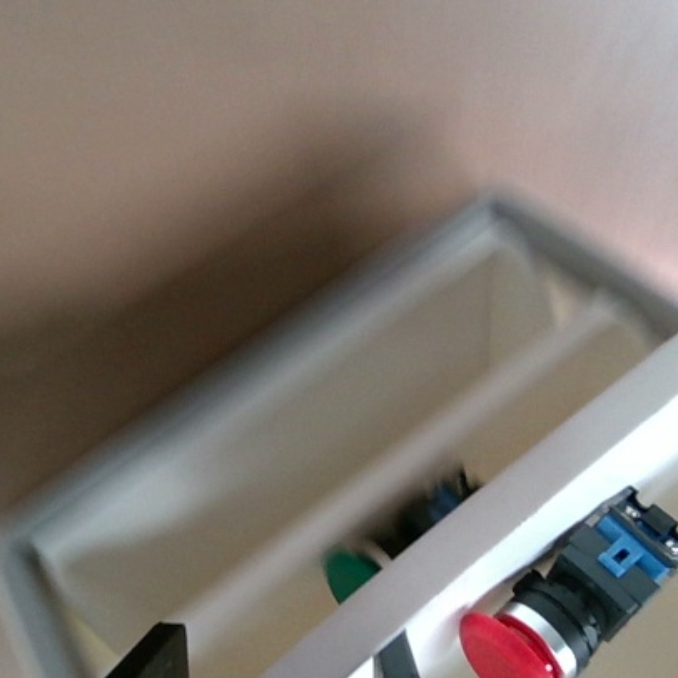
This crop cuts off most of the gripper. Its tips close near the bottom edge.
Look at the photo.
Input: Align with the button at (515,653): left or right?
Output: To reach the button at (515,653), the hand has to go right.
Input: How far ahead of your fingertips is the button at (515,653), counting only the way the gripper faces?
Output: Along the tool axis, the button at (515,653) sits beyond the tool tip by 0.5 inches.
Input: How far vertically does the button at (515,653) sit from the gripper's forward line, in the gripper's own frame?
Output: In tool coordinates, the vertical delta from the gripper's pointing axis to the button at (515,653) is 0.3 inches down.
